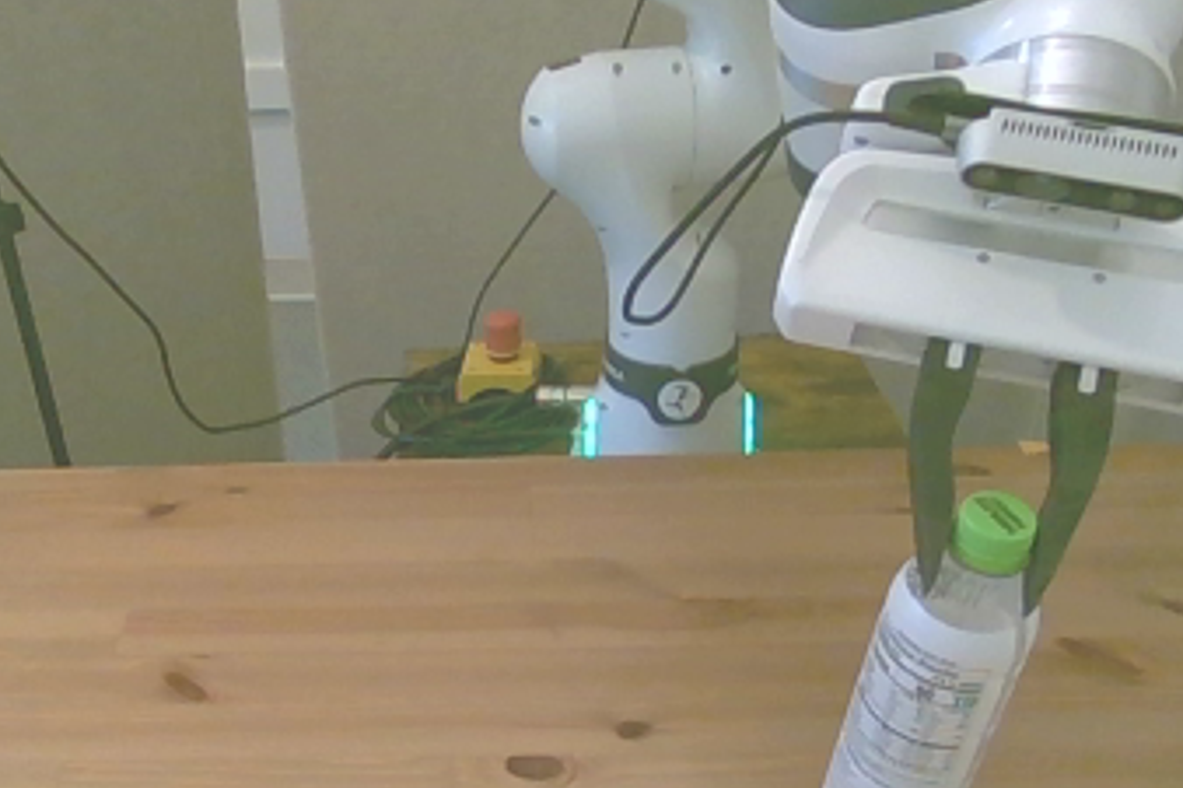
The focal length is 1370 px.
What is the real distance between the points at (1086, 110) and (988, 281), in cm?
7.4
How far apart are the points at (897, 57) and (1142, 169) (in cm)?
11.6
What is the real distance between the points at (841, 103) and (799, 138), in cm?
5.0
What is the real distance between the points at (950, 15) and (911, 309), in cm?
13.2
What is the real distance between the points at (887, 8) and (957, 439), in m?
0.19
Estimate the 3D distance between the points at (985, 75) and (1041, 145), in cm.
3.9
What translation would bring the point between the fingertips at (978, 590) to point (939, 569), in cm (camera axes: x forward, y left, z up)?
-0.7, 1.7, 0.8
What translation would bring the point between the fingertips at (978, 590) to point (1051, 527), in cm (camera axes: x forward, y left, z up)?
-0.8, -2.5, 2.4
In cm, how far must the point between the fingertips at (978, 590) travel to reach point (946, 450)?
5.6
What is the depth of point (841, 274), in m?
0.56
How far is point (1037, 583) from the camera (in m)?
0.51
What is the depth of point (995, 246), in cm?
55.3
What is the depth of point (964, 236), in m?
0.56
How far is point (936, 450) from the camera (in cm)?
53.5
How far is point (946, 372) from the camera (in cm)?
54.4
